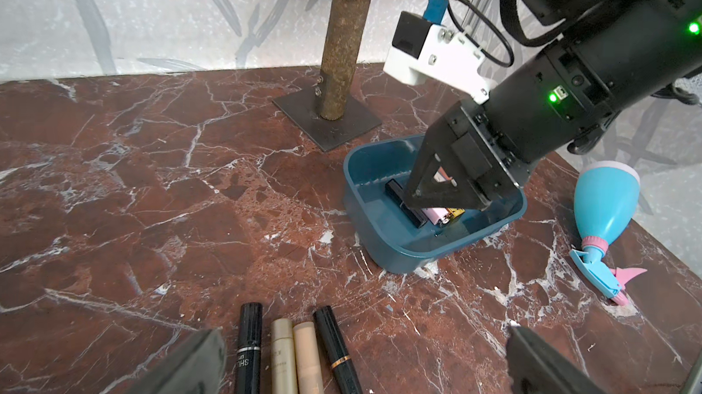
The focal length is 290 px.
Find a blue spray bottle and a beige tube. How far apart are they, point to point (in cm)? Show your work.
Blue spray bottle: pixel (606, 195), depth ≈ 46.4 cm
Beige tube: pixel (284, 373), depth ≈ 25.0 cm
Gap across the image ≈ 47.2 cm
Depth gap = 46.4 - 25.0 = 21.4 cm
Distance = sqrt(gap across the image^2 + depth gap^2) = sqrt(47.2^2 + 21.4^2) = 51.8 cm
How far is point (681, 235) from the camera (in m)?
0.56
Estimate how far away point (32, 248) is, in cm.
27.8
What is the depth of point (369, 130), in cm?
52.4
